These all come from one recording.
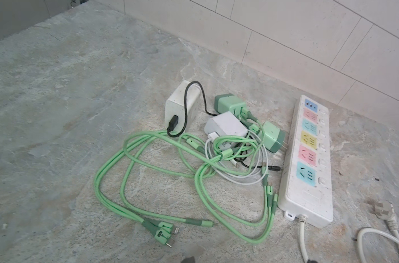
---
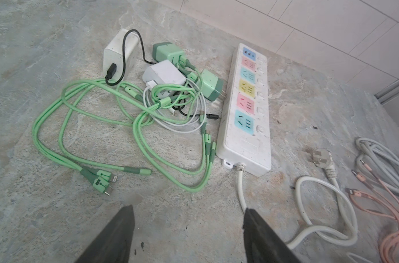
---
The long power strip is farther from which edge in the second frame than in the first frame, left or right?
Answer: Right
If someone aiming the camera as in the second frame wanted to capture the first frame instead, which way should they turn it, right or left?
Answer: Left
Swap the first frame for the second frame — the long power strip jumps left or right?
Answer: Left
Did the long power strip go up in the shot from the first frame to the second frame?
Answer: Yes
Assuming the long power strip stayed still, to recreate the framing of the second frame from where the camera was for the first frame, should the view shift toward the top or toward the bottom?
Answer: Toward the bottom
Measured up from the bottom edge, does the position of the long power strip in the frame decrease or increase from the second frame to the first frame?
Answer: Decrease
